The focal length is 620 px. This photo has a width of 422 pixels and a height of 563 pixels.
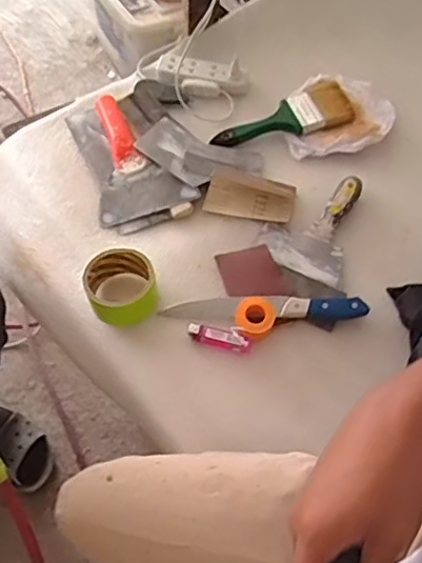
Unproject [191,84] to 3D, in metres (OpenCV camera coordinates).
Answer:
(-0.031, -0.307, 1.006)

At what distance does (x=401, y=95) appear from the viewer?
102.2 centimetres

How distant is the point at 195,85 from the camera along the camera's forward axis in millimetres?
1008

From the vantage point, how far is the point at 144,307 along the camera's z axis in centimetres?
76.5

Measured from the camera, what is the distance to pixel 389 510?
346 mm

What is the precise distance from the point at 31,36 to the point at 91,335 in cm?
147.1

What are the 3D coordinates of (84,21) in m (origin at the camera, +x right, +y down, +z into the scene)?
(-0.385, -0.788, 1.972)

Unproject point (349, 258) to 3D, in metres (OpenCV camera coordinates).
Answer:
(0.189, -0.030, 0.839)

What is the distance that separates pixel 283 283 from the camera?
2.657 ft

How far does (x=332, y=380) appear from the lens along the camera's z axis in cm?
73.7

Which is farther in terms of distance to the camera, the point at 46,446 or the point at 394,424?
the point at 46,446

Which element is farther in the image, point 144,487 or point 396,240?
point 396,240

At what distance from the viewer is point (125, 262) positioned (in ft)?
2.552

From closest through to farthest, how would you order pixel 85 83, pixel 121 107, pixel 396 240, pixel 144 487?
pixel 144 487 → pixel 396 240 → pixel 121 107 → pixel 85 83

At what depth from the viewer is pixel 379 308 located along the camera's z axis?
79.8 cm

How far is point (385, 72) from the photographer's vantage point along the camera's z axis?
3.407ft

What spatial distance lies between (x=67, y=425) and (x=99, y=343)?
0.502 meters

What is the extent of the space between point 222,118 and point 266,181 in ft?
0.481

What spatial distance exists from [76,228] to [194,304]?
0.682 ft

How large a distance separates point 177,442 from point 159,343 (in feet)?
0.424

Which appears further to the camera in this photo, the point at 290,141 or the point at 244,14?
the point at 244,14

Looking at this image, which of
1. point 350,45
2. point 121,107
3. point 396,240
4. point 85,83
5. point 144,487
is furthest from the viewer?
point 85,83

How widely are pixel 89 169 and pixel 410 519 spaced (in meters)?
0.711
